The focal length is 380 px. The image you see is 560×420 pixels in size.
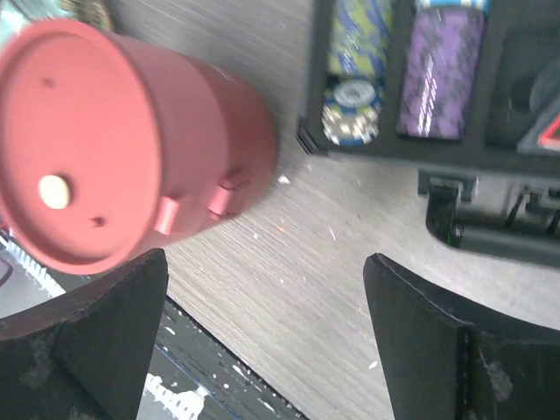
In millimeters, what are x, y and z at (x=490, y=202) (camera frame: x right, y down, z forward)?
(155, -5, 280)

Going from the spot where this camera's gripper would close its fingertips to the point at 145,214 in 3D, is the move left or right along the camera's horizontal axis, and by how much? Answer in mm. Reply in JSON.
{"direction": "left", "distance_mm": 66}

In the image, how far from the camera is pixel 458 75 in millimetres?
218

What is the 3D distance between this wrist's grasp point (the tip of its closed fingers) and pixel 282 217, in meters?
0.205

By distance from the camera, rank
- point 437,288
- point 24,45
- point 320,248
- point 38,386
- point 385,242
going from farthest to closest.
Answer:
1. point 320,248
2. point 385,242
3. point 24,45
4. point 437,288
5. point 38,386

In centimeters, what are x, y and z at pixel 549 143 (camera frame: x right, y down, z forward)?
(15.6, -3.8, 22.0)

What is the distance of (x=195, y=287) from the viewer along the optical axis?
40.9 centimetres

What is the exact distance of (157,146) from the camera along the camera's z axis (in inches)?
7.56

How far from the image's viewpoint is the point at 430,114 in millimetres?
226

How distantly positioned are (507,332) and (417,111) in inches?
7.30

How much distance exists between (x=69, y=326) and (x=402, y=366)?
0.087 meters

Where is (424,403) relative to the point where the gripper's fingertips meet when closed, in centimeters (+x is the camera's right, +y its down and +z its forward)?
(4.2, 2.7, -5.7)

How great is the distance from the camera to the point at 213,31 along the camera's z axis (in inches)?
13.71

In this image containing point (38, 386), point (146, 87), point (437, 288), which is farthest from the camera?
point (146, 87)

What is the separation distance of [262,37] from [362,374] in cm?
31.7

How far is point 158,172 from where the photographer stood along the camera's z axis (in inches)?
7.62

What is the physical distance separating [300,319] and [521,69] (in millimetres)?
264

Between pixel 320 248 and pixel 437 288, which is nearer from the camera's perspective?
pixel 437 288

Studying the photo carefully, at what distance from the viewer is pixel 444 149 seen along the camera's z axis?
240 millimetres

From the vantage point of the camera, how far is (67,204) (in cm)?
23.1

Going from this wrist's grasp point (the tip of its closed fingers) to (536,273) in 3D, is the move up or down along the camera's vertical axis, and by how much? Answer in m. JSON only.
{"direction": "down", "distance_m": 0.026}

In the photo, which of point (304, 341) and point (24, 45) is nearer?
point (24, 45)

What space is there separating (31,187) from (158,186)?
0.109 meters

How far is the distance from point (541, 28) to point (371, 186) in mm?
149

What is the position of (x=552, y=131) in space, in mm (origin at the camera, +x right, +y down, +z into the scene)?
(156, -45, 219)

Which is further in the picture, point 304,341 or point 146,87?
point 304,341

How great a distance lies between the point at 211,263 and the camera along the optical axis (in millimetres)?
395
